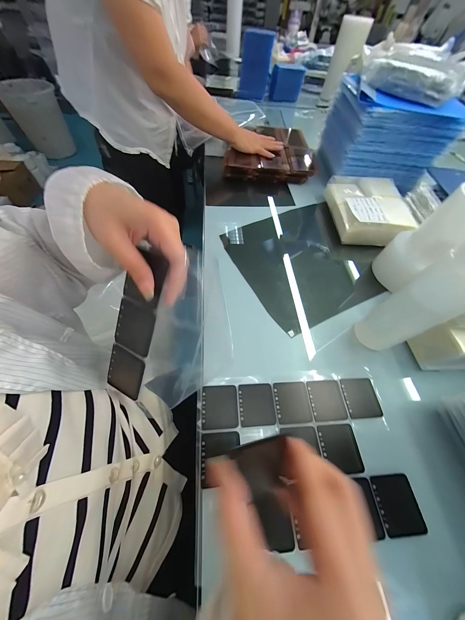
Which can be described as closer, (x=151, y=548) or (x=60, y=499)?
(x=60, y=499)

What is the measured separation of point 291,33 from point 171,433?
2328 mm

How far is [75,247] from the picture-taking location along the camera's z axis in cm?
18.3

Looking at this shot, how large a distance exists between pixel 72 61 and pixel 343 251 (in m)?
0.873

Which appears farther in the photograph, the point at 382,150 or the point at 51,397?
the point at 382,150

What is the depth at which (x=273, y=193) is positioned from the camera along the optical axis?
629 mm

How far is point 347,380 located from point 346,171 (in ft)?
1.828

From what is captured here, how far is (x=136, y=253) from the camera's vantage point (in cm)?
19.3

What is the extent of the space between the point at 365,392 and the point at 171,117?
0.948 metres

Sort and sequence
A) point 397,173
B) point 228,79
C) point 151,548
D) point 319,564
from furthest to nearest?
point 228,79, point 397,173, point 151,548, point 319,564

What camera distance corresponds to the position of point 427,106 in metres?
0.436

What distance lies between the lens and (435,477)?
299mm

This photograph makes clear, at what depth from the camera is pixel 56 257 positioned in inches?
11.08

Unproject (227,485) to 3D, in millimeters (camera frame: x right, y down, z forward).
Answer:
(-3, 117, 134)

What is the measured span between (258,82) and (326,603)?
1405mm

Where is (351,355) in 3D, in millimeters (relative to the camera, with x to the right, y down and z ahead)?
(260, 100, 438)

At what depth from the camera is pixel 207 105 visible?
0.500 meters

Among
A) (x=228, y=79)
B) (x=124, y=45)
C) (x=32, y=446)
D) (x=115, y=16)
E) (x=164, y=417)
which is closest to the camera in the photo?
(x=32, y=446)

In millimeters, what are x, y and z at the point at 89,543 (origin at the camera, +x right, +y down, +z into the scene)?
(-137, 222, 192)

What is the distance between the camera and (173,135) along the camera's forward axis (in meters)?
0.717

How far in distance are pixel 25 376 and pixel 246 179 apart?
641 mm

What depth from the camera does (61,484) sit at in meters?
0.190

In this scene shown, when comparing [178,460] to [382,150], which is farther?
[382,150]
